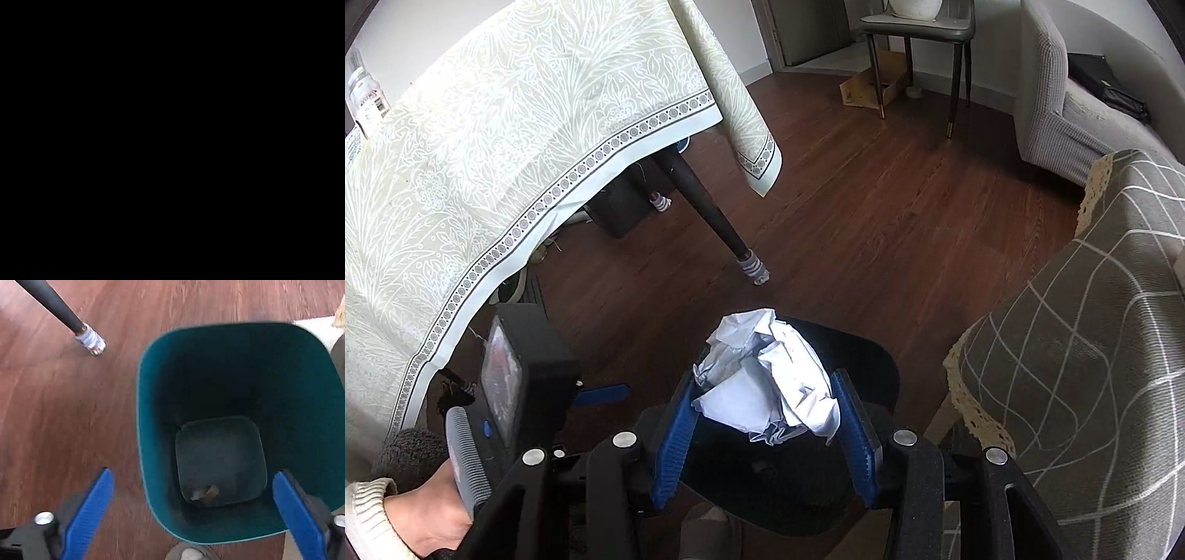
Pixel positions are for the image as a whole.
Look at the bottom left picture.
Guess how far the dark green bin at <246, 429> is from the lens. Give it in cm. Its depth is about 49.3 cm.
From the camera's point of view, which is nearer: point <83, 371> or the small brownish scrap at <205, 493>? The small brownish scrap at <205, 493> is the nearer one.
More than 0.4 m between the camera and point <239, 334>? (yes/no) No.
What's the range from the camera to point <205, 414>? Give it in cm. Somewhere near 48.3 cm.
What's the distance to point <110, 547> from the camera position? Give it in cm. The camera is 44.1 cm from point <110, 547>.
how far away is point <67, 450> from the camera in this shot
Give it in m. I'd say 0.514 m.
